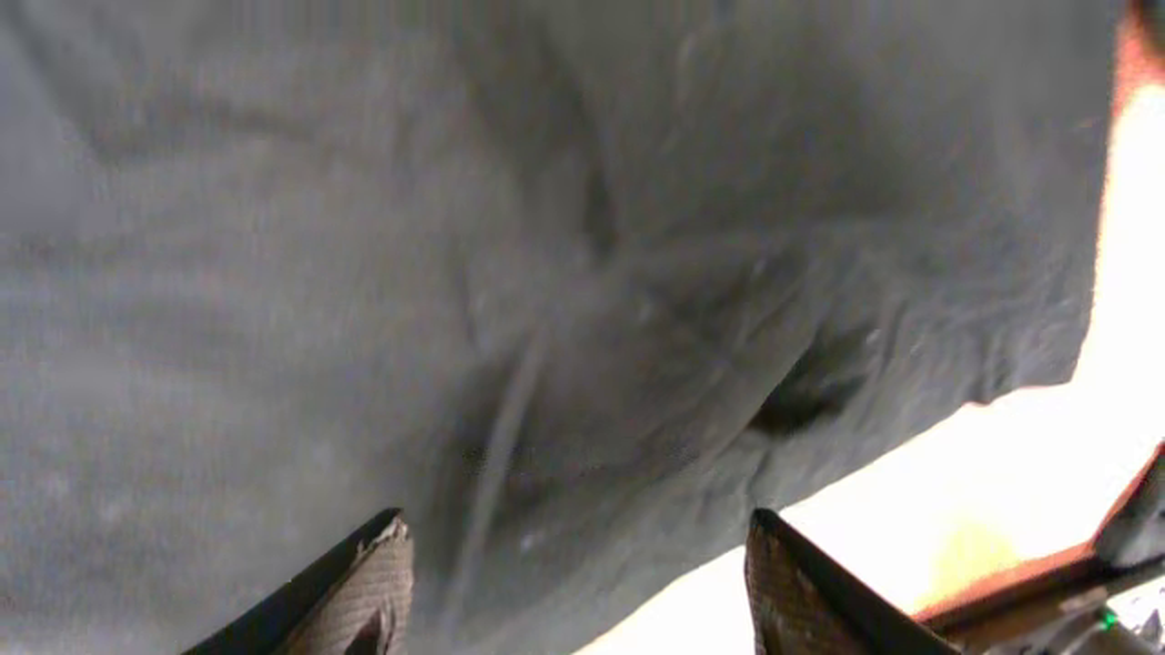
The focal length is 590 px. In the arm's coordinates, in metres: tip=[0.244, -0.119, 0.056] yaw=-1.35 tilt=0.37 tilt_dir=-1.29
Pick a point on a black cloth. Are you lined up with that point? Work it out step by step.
Black cloth: at (754, 191)
Going straight down, the gripper lands at: (482, 352)
Gap right in the picture ≈ 0.079 m
Gap up in the picture ≈ 0.037 m
Picture right, in the arm's axes = (cos(yaw), sin(yaw)) = (cos(-1.35), sin(-1.35)) = (0.219, -0.976)
Picture up, in the arm's axes = (-sin(yaw), cos(yaw)) = (0.976, 0.219)
Move = gap right × picture right + gap up × picture up = 0.079 × (0.219, -0.976) + 0.037 × (0.976, 0.219) = (0.053, -0.069) m
Goal = tip + move = (0.244, -0.119) + (0.053, -0.069) = (0.297, -0.188) m
Distance to move = √(0.053² + (-0.069)²) = 0.087 m
Lined up (within 0.02 m)? 0.087 ≥ 0.02, so no
